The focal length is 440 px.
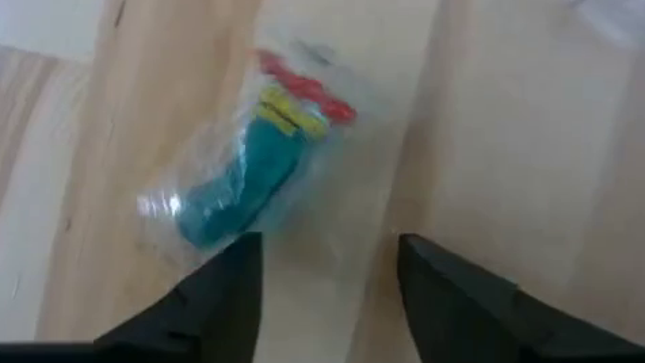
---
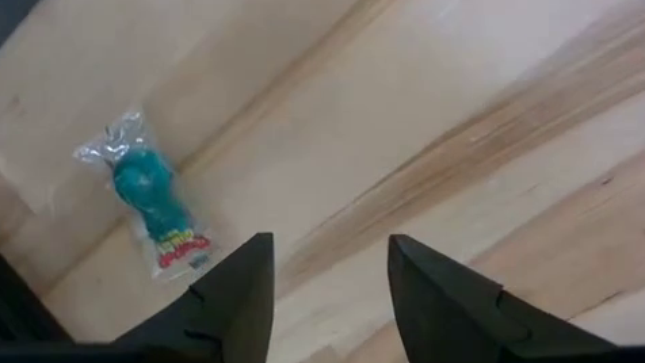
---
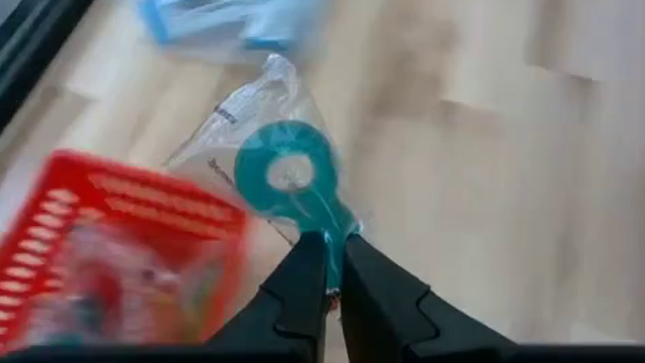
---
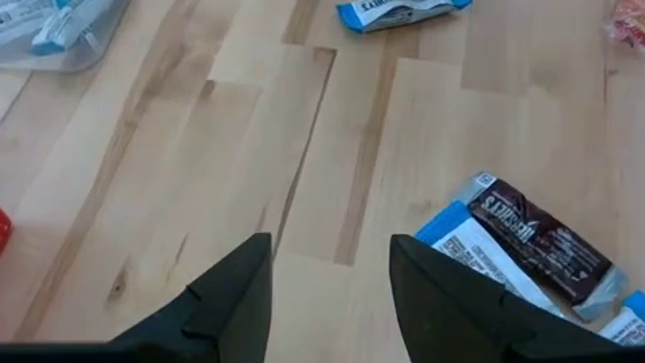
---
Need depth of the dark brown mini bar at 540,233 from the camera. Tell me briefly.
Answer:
Somewhere near 23.5 centimeters.
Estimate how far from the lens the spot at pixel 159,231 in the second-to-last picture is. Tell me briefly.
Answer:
Somewhere near 23.4 centimeters.
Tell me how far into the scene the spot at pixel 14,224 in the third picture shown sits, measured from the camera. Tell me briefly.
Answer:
19.9 centimeters from the camera.
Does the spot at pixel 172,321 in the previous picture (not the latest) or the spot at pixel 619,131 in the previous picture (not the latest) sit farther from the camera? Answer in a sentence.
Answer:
That's the spot at pixel 619,131 in the previous picture (not the latest).
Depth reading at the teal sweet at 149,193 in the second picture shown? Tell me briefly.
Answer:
About 18.0 centimeters.
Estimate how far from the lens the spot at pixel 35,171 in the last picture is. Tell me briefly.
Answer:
28.3 centimeters or so.
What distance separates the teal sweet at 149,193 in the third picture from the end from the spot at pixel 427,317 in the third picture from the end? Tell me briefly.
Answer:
Roughly 13.5 centimeters.
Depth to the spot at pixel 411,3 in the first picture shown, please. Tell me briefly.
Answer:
Looks like 10.8 centimeters.
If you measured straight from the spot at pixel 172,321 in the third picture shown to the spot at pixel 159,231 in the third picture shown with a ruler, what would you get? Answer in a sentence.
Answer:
That's roughly 5.3 centimeters.
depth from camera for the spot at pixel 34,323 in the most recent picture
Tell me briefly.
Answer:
Somewhere near 23.6 centimeters.
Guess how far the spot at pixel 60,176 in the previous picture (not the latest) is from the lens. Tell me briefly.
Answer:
21.2 centimeters, roughly.
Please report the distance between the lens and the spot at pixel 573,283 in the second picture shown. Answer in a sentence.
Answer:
I'd estimate 16.5 centimeters.
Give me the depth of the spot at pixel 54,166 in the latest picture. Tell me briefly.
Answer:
28.4 centimeters from the camera.
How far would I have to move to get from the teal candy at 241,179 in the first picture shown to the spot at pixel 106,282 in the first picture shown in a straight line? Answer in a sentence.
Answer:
It comes to 5.1 centimeters.
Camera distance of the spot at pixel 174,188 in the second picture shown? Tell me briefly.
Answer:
Estimated at 18.5 centimeters.
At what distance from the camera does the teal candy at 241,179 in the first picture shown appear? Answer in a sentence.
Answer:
It's roughly 10.5 centimeters from the lens.
